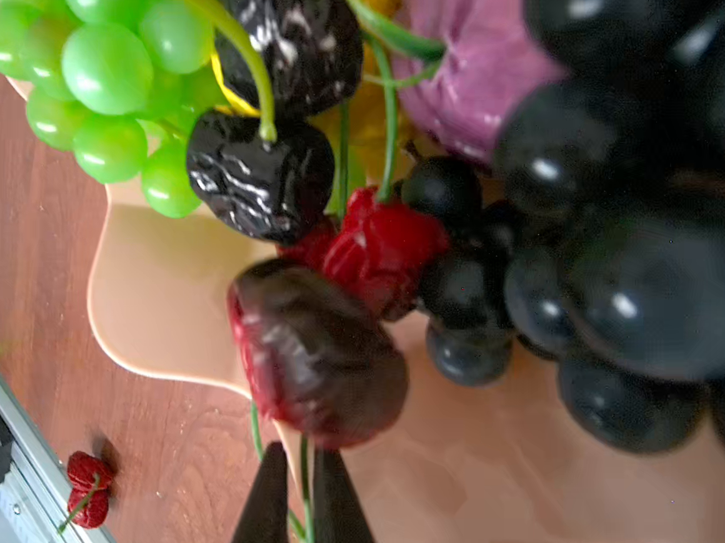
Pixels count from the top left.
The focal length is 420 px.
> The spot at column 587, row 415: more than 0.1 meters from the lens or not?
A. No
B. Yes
A
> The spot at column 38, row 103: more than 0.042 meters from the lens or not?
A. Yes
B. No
A
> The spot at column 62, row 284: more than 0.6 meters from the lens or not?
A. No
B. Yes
A
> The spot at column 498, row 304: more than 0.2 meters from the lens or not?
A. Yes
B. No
B
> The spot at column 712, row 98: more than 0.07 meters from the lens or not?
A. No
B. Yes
A
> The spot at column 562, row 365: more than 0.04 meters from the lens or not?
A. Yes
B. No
A
